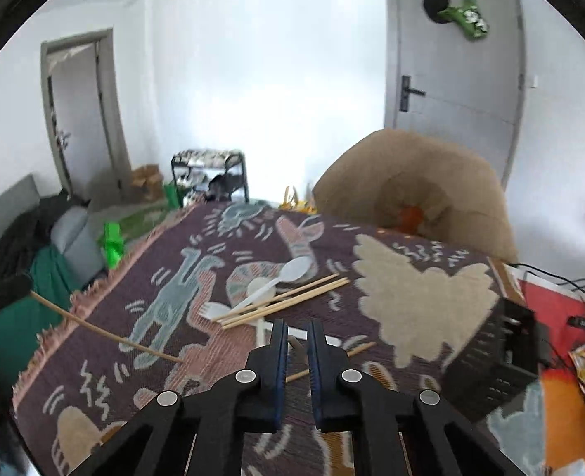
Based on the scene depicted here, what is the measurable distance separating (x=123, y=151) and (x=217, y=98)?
1324 millimetres

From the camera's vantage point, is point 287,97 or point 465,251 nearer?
point 465,251

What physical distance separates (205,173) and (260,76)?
2.885 feet

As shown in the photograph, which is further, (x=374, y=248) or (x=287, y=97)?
(x=287, y=97)

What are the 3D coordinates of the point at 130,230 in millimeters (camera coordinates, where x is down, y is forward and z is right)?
(-102, 1966, -1463)

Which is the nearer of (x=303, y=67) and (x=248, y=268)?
(x=248, y=268)

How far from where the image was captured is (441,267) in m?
0.377

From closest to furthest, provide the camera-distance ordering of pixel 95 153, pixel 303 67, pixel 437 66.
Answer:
pixel 437 66 < pixel 303 67 < pixel 95 153

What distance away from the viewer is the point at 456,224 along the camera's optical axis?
0.516 meters

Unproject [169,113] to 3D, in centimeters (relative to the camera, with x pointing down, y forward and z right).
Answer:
(-116.9, 193.4, -111.9)

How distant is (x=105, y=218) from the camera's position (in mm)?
2198

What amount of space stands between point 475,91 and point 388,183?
1188 mm

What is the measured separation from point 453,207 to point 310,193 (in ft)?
4.608

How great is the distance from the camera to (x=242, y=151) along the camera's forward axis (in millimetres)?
1901

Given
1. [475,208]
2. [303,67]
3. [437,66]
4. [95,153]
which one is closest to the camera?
[475,208]

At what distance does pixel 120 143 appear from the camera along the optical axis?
6.962 ft

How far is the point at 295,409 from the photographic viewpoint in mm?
209

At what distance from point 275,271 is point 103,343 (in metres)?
0.284

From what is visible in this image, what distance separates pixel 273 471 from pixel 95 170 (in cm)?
307.1

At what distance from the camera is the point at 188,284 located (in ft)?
1.181

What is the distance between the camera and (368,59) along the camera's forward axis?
1.208 metres

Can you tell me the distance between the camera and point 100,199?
2.295 m

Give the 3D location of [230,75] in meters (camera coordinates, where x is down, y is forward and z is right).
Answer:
(-1.216, 1.570, -0.455)
